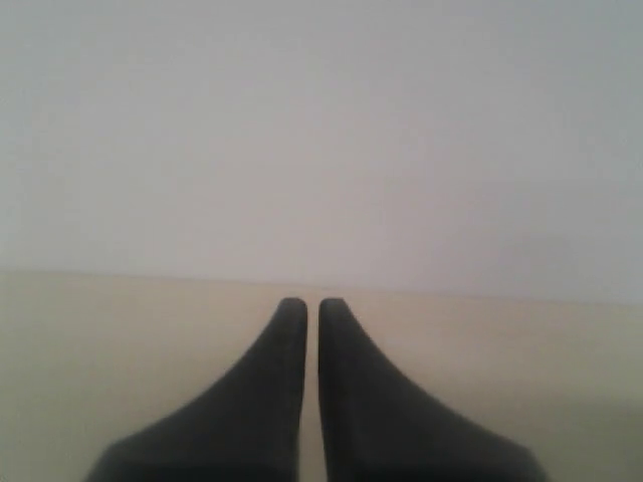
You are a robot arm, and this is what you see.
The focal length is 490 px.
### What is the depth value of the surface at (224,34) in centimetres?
It's 59.2 cm away.

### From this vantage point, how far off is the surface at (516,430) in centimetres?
About 45.1 cm.

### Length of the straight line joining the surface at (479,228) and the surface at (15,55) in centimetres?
Just about 63.0 cm.

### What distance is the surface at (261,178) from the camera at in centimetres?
The depth is 66.2 cm.

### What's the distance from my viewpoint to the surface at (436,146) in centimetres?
The camera is 63.8 cm from the surface at (436,146).

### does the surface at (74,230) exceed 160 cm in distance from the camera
no

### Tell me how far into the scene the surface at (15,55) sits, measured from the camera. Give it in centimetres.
Estimated at 60.8 cm.

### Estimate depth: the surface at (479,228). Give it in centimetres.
Maybe 67.8 cm.

